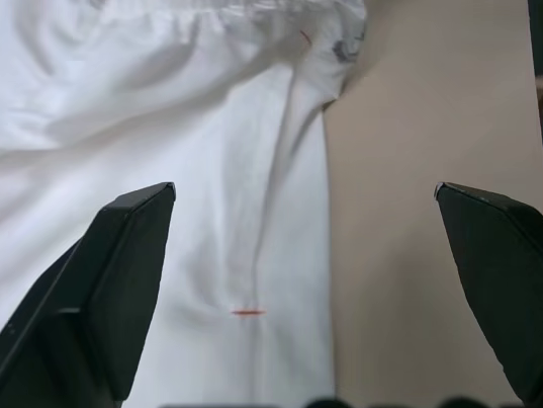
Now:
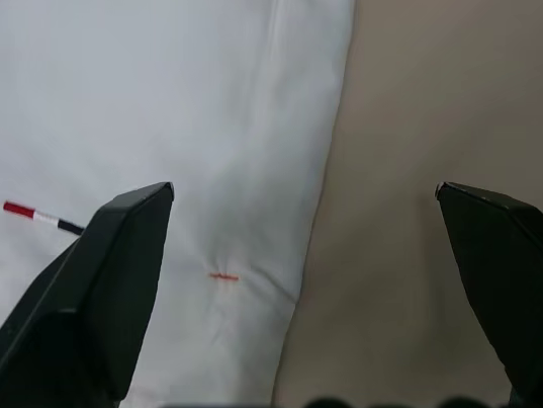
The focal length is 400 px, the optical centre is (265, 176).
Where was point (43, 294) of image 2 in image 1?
on the gripper
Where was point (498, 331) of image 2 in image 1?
on the gripper
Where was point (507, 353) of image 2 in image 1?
on the gripper
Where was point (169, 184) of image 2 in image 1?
on the gripper
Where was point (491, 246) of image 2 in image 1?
on the gripper
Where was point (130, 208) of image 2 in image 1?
on the gripper
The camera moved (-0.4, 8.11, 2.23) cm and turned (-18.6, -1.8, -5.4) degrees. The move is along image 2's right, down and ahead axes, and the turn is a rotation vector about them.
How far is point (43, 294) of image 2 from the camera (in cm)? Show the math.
Same point in image 1: it moves with the camera, so can't triangulate
Estimated depth ≈ 6.0 cm
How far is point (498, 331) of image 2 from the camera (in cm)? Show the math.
Same point in image 1: it moves with the camera, so can't triangulate
Estimated depth ≈ 7.7 cm
